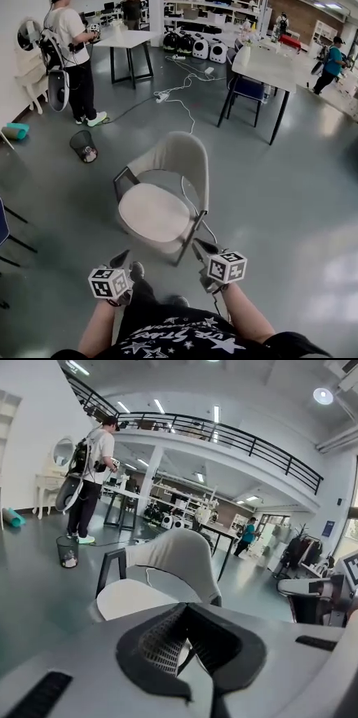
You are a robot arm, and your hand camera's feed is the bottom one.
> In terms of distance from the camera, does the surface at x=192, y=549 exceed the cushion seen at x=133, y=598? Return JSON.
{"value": true}
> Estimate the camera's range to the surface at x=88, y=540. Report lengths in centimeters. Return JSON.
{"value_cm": 152.1}
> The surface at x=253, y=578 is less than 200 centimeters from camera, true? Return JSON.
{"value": false}
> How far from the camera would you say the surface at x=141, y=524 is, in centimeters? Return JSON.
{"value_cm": 324.7}
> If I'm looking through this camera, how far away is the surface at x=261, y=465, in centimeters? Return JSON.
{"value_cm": 266.1}
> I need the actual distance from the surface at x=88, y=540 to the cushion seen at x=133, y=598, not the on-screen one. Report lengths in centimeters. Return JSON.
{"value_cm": 147.7}
